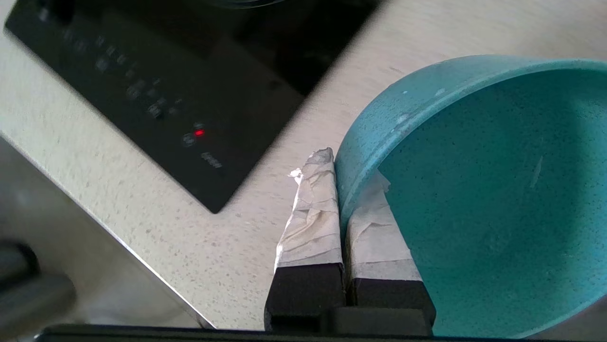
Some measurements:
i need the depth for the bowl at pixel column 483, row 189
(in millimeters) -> around 170mm
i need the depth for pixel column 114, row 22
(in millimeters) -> around 327mm
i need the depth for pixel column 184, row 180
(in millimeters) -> around 332mm
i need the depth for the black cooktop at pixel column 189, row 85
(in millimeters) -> around 320mm
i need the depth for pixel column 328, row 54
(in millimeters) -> around 289mm
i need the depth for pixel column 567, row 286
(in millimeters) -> around 144mm
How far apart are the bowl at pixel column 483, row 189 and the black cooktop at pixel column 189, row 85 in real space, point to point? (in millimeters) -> around 284mm
